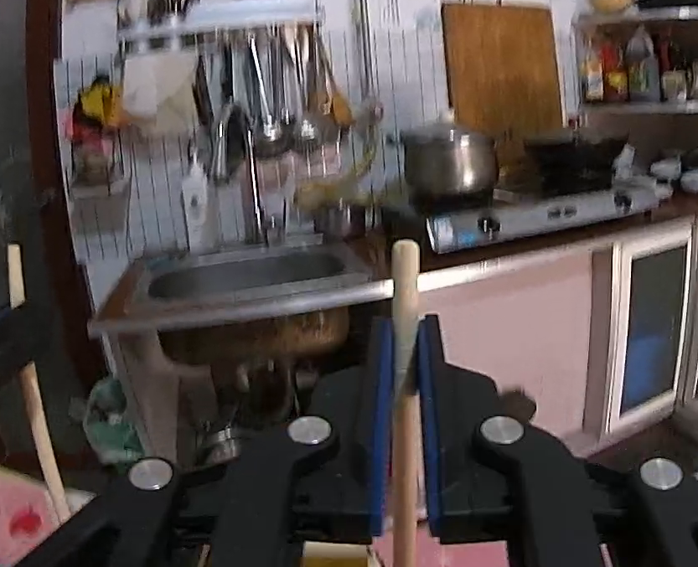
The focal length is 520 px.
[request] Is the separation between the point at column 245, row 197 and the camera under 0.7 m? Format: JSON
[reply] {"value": false}
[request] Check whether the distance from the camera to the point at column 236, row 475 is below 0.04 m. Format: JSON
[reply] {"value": false}
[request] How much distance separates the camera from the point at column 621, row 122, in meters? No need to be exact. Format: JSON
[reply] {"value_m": 1.7}
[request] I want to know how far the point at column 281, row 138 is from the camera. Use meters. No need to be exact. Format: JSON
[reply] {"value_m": 1.4}
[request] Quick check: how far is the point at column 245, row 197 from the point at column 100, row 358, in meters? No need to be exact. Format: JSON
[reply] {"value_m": 0.7}
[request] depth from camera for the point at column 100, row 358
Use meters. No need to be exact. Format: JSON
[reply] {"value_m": 1.5}
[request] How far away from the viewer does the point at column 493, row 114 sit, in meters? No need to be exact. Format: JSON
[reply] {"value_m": 1.6}
